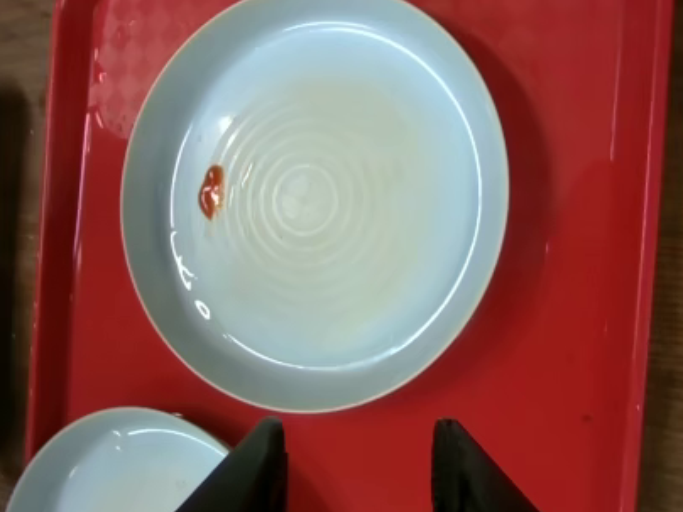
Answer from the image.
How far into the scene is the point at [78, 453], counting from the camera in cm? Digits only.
30.3
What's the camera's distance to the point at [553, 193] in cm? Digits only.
21.4
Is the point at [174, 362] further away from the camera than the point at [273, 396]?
Yes
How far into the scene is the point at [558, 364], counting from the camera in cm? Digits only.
21.4
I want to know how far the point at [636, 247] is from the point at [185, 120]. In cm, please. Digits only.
20.9
